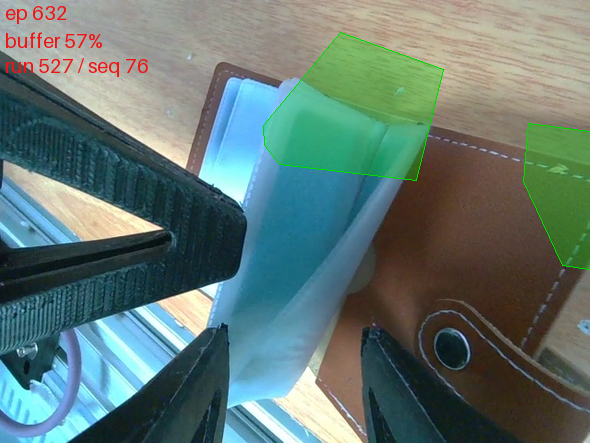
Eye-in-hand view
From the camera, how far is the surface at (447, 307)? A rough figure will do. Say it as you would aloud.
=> one hundred three millimetres
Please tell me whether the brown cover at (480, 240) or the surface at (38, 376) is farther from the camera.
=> the surface at (38, 376)
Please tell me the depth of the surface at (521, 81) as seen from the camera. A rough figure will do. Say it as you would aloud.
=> one hundred thirteen millimetres
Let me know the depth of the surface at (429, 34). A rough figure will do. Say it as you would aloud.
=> one hundred twenty-five millimetres
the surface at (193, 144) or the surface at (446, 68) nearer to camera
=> the surface at (446, 68)
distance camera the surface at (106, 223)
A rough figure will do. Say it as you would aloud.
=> two hundred twelve millimetres
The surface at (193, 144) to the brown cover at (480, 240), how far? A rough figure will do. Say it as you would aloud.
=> one hundred thirty-four millimetres
